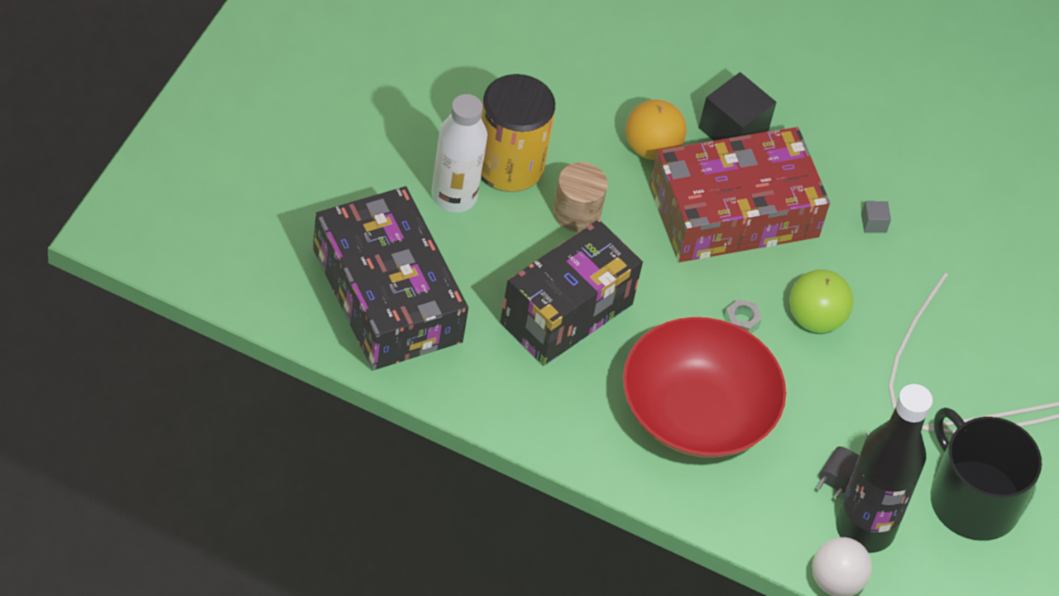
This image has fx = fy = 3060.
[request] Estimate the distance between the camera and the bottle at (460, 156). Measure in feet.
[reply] 10
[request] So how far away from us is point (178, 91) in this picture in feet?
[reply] 10
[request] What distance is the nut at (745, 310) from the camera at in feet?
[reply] 10
